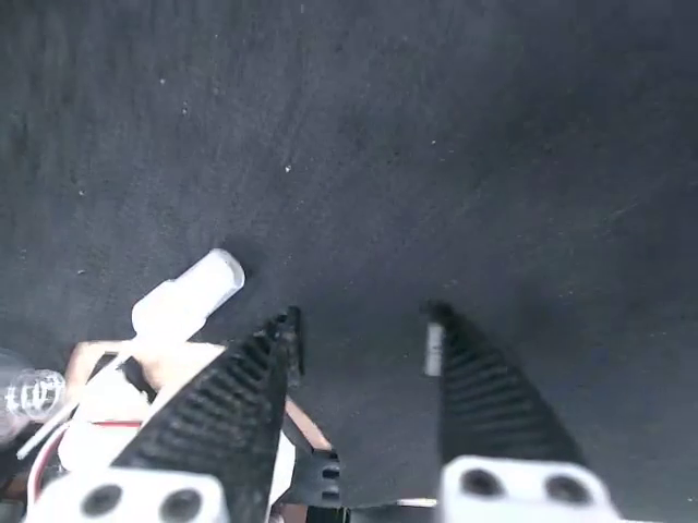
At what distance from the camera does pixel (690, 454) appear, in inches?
8.6 in
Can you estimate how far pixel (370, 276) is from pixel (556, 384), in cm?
9.1 cm
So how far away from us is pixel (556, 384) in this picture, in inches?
8.0 in
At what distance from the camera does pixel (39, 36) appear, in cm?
15.3 cm
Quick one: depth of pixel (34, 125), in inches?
6.5 in
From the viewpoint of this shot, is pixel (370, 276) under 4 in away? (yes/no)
no
